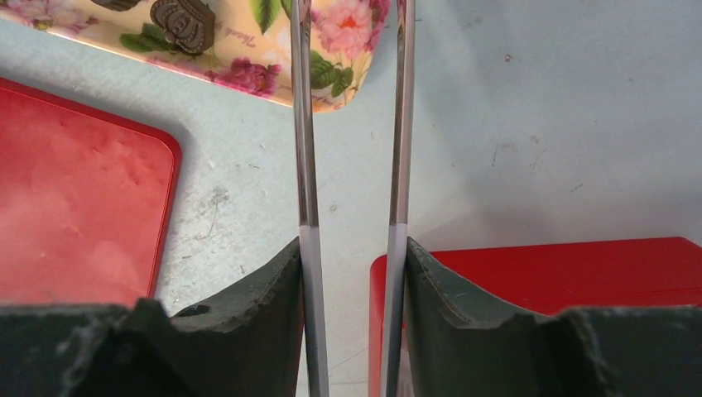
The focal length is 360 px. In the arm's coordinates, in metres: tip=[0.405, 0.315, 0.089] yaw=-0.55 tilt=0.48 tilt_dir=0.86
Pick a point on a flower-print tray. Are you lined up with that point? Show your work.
Flower-print tray: at (244, 64)
Spot straight below the gripper: (342, 176)
Gap right in the picture ≈ -0.049 m
Gap up in the picture ≈ 0.067 m
Picture right, in the arm's axes = (cos(yaw), sin(yaw)) = (cos(-0.55), sin(-0.55)) = (0.853, -0.523)
Picture up, in the arm's axes = (-sin(yaw), cos(yaw)) = (0.523, 0.853)
Move = gap right × picture right + gap up × picture up = -0.049 × (0.853, -0.523) + 0.067 × (0.523, 0.853) = (-0.007, 0.083) m
Goal = tip + move = (0.405, 0.315) + (-0.007, 0.083) = (0.398, 0.398) m
Length of the move = √((-0.007)² + 0.083²) = 0.083 m
Lined up (within 0.02 m)? 0.083 ≥ 0.02, so no
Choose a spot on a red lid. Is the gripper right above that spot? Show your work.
Red lid: at (88, 163)
Spot straight below the gripper: (342, 176)
Gap right in the picture ≈ -0.145 m
Gap up in the picture ≈ 0.016 m
Picture right, in the arm's axes = (cos(yaw), sin(yaw)) = (cos(-0.55), sin(-0.55)) = (0.853, -0.523)
Picture up, in the arm's axes = (-sin(yaw), cos(yaw)) = (0.523, 0.853)
Move = gap right × picture right + gap up × picture up = -0.145 × (0.853, -0.523) + 0.016 × (0.523, 0.853) = (-0.115, 0.089) m
Goal = tip + move = (0.405, 0.315) + (-0.115, 0.089) = (0.290, 0.404) m
Length of the move = √((-0.115)² + 0.089²) = 0.145 m
Lined up (within 0.02 m)? 0.145 ≥ 0.02, so no
